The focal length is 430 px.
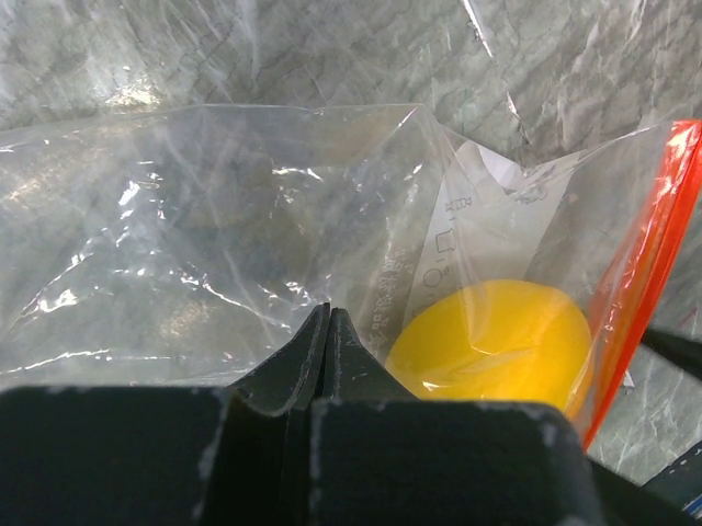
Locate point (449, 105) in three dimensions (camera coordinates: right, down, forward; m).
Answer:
(0.037, -0.060, 0.160)

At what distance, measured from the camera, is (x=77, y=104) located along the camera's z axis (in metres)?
0.126

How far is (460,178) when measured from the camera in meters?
0.172

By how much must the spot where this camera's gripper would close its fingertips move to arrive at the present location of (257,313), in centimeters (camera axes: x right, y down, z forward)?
(-3.0, 0.1, 2.0)

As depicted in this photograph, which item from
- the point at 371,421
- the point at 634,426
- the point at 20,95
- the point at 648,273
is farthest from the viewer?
the point at 634,426

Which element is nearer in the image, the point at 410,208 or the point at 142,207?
the point at 142,207

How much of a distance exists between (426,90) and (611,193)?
10.8 centimetres

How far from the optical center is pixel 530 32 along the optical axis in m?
0.158

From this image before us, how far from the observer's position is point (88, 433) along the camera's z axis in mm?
32

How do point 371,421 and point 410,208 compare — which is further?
point 410,208

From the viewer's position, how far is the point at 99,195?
137 mm

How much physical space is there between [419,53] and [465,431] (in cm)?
14.7

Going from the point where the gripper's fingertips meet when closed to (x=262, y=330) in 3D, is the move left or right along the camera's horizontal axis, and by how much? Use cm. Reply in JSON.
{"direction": "left", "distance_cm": 2.9}

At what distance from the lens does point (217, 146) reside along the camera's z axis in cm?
14.2

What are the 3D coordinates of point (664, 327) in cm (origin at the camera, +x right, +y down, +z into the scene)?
(18.5, 3.6, 24.9)

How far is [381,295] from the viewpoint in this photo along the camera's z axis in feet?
0.599

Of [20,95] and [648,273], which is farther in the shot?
[648,273]

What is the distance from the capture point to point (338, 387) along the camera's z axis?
3.18 inches

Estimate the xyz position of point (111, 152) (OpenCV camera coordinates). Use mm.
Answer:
(-75, -35, 133)

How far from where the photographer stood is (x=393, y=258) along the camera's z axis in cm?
17.7

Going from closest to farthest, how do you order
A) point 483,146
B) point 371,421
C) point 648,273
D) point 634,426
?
point 371,421
point 648,273
point 483,146
point 634,426

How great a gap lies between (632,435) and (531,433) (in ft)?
1.063

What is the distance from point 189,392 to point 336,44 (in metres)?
0.135

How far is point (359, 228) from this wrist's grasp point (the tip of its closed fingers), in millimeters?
38

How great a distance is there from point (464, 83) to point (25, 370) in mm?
189

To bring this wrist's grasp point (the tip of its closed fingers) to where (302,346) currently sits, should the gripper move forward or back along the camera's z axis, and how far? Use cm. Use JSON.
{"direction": "back", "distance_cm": 4.4}

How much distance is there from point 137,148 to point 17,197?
0.039m
